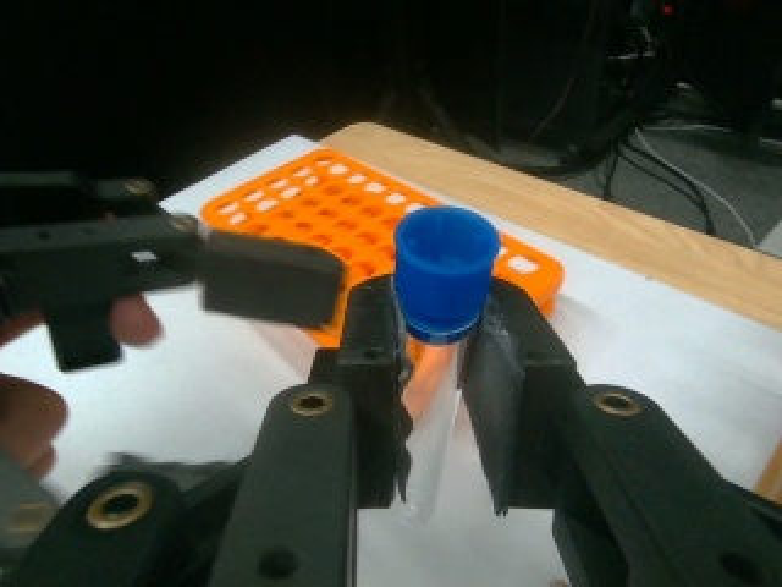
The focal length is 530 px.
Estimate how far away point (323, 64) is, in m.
1.396
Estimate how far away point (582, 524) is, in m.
0.068
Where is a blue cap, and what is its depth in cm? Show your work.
Location: (448, 238)
Endpoints: (430, 341), (453, 209)
Size in the image = sqrt((453 - 430)**2 + (341 - 209)**2) = 134 px
Physical size ~ 1.9 cm
Depth = focal length * physical size / size in the image = 530 * 1.9 / 134 = 7.5 cm
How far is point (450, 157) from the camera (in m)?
0.550
